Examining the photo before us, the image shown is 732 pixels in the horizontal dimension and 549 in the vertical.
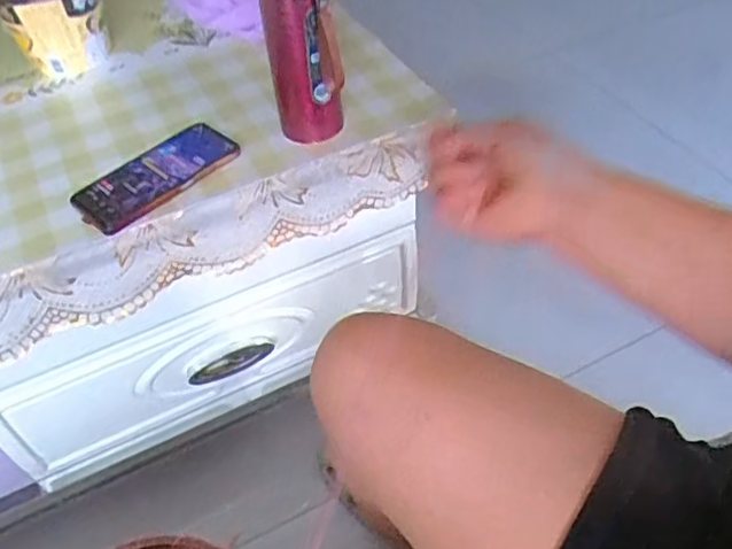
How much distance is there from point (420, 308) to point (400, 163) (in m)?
0.324

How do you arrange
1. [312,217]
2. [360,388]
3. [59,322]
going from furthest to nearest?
[312,217]
[59,322]
[360,388]

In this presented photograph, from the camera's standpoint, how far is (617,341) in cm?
108.3

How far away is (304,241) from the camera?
758 millimetres

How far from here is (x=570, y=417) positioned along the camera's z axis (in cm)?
48.5

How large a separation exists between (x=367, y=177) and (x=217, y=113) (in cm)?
18.5

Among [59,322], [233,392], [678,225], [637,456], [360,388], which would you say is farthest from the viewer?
[233,392]

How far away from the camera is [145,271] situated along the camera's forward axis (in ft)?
2.241

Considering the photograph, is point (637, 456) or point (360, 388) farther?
point (360, 388)

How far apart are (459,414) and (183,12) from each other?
2.410 ft

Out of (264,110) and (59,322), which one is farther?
(264,110)

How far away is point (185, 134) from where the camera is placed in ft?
2.384

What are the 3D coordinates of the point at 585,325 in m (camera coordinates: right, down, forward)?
(0.348, 0.081, 1.062)

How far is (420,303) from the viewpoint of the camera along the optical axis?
1020 millimetres

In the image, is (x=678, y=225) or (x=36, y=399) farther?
(x=36, y=399)

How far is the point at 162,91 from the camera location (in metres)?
0.805

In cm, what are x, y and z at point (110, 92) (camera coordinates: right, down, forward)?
(-30.9, -22.0, 81.1)

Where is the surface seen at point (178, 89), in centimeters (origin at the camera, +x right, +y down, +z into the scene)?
(-22.0, -21.7, 78.6)

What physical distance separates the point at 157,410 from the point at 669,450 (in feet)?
2.106

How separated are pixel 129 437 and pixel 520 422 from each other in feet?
1.974

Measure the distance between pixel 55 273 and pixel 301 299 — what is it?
308mm

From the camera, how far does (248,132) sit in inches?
29.32

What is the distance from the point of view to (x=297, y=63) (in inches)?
25.91
